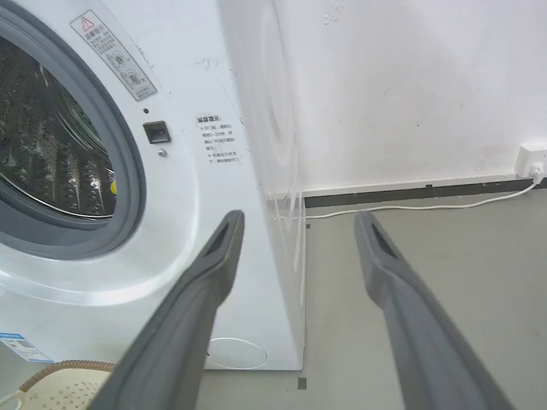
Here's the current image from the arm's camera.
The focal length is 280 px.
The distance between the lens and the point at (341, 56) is 679 millimetres.
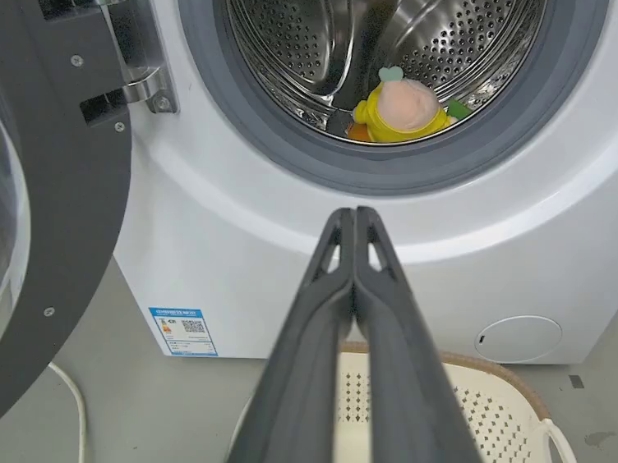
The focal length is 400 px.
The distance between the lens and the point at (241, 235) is 451 millimetres.
